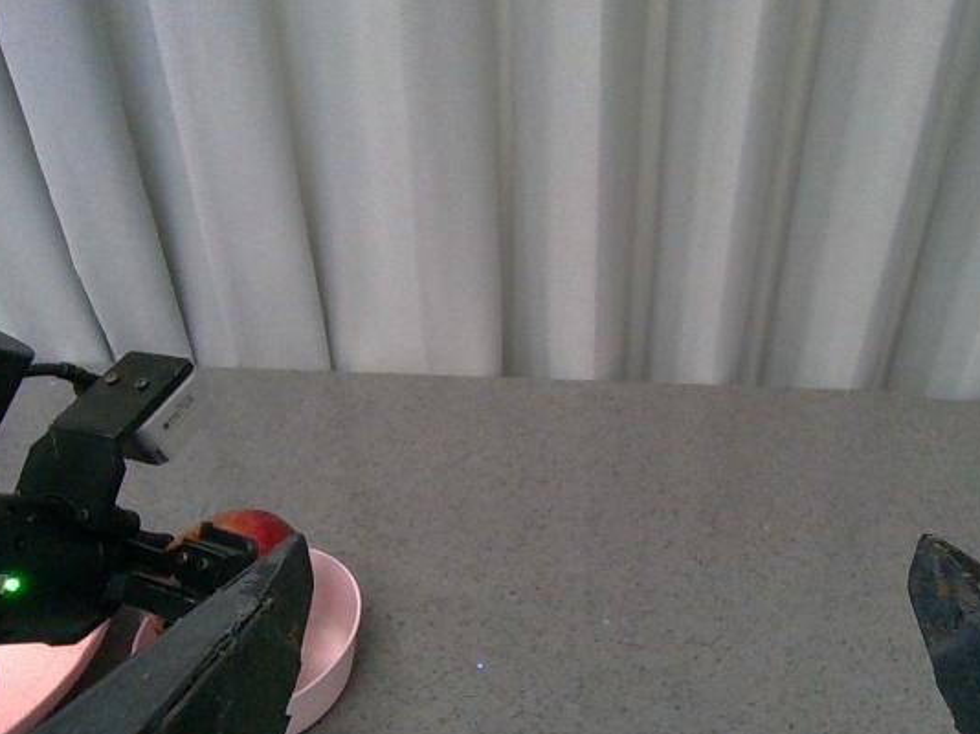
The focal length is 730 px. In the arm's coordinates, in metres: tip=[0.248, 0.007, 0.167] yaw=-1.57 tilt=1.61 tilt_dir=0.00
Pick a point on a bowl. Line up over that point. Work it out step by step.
Bowl: at (334, 619)
Where the gripper would land: below the picture
Error right in the picture ~ -0.134 m
Error up in the picture ~ 0.240 m
Picture right, in the arm's axes = (cos(yaw), sin(yaw)) = (cos(-1.57), sin(-1.57)) = (0.001, -1.000)
Picture up, in the arm's axes = (-sin(yaw), cos(yaw)) = (1.000, 0.001)
Move = error right * picture right + error up * picture up = -0.134 * (0.001, -1.000) + 0.240 * (1.000, 0.001) = (0.240, 0.134) m
New position = tip + move = (0.248, 0.007) + (0.240, 0.134) = (0.488, 0.141) m
Length of the move = sqrt(0.240**2 + 0.134**2) = 0.275 m
Lined up before the move (within 0.02 m)? 0.275 >= 0.02, so no
